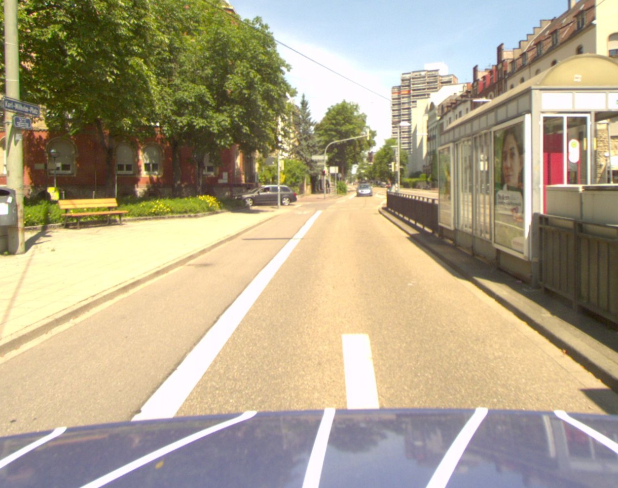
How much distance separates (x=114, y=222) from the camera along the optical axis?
15489 mm

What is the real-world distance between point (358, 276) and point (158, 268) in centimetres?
383

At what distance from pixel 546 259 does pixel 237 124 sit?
58.1 feet

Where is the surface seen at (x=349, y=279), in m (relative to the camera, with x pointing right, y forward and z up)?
(0.70, 7.67, -0.57)

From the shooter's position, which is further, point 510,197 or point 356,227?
point 356,227

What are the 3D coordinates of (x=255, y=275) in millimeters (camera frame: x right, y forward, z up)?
(-932, 8231, -527)

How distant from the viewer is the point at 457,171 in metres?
9.13

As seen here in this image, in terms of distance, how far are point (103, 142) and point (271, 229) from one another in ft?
66.6

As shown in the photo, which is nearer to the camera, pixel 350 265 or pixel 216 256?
pixel 350 265

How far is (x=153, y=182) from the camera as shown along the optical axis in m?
36.7

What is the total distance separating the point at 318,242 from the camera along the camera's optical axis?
1256 centimetres

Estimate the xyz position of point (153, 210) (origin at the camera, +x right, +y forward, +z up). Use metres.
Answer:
(-5.72, 16.87, 1.29)

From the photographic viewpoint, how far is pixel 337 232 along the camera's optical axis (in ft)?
48.4

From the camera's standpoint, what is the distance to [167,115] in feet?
62.6

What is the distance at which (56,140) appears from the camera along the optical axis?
31846 mm

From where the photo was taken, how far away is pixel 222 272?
28.5ft

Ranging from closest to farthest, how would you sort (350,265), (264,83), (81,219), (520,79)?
(350,265) < (81,219) < (264,83) < (520,79)

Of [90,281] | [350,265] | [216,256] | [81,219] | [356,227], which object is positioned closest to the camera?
[90,281]

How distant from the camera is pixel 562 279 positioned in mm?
5018

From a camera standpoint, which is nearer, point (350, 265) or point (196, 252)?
point (350, 265)

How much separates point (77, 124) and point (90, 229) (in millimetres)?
17776

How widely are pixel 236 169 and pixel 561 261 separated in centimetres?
3742

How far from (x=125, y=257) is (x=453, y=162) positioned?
722cm
